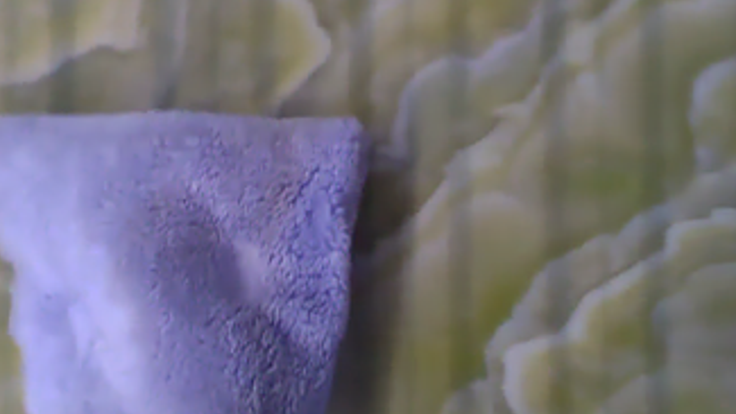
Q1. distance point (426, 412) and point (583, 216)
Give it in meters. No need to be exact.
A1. Approx. 0.10 m.

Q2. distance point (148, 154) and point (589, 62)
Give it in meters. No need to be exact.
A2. Approx. 0.18 m.

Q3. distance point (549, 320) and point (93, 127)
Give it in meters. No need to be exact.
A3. Approx. 0.19 m.

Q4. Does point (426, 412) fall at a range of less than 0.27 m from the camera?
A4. No.

